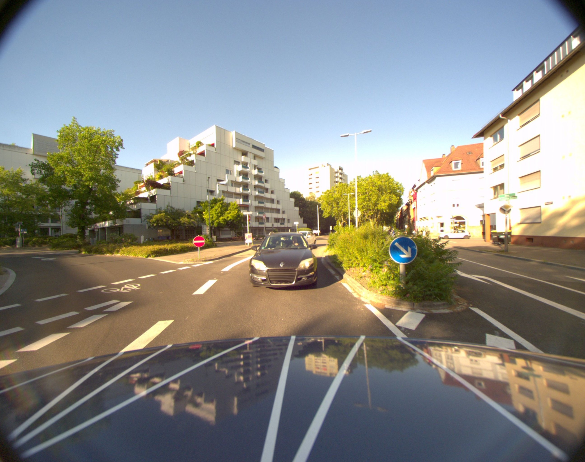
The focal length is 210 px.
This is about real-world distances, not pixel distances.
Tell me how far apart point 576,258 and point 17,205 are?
74.2 metres

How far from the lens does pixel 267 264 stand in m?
5.08

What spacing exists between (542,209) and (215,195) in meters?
47.2

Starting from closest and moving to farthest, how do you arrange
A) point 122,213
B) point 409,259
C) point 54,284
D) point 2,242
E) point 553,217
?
point 409,259, point 54,284, point 553,217, point 122,213, point 2,242

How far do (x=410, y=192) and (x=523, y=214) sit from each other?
5598cm

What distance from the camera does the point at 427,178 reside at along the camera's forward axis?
146 feet

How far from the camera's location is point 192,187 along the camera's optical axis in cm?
4190

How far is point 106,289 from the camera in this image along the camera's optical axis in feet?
20.3

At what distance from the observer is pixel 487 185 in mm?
22657

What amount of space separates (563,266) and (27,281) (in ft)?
72.0

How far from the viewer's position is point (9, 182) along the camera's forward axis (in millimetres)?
40351

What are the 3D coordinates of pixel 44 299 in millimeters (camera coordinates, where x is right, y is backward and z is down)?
(-6696, -5515, 1767)

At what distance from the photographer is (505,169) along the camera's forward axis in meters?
19.6

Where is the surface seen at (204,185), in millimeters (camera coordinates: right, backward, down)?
(-19099, -43939, -10144)

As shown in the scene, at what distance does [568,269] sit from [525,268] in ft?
4.02

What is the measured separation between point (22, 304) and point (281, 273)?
6.55 meters

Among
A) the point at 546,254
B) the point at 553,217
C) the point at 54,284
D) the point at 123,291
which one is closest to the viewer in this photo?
the point at 123,291

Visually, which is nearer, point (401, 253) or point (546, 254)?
point (401, 253)

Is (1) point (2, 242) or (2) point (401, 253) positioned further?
(1) point (2, 242)

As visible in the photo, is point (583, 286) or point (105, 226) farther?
point (105, 226)

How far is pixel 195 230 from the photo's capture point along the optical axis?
42559 mm

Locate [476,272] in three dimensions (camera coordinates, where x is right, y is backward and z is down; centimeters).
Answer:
(709, -796, 151)

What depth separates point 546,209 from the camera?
15.3m
